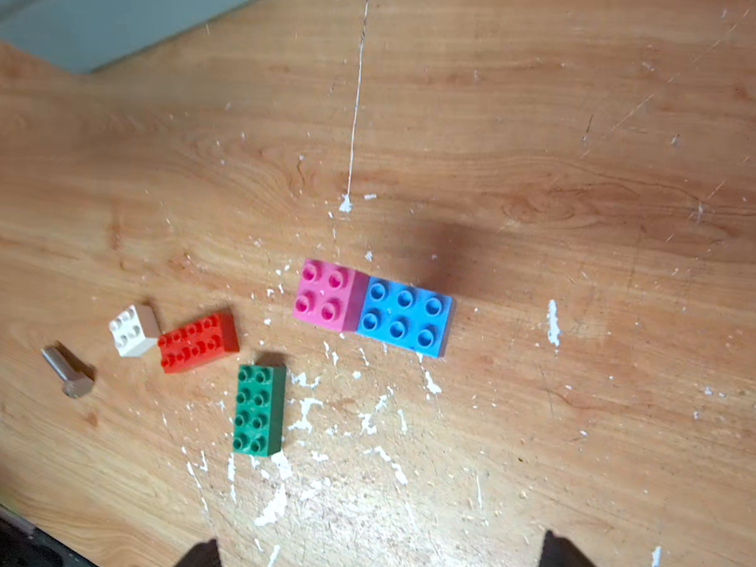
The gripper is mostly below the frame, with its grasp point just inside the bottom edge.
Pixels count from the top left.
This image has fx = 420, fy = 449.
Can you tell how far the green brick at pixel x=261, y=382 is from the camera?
Approximately 12.6 in.
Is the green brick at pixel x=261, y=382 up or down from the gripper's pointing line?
Down.
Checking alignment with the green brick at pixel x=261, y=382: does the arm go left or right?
Left.
